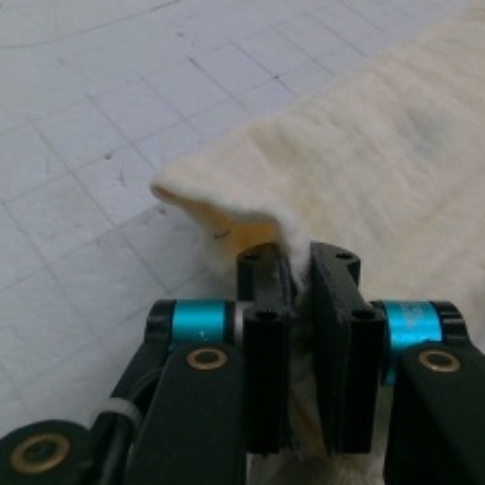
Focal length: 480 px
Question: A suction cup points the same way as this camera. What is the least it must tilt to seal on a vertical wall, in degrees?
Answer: 55

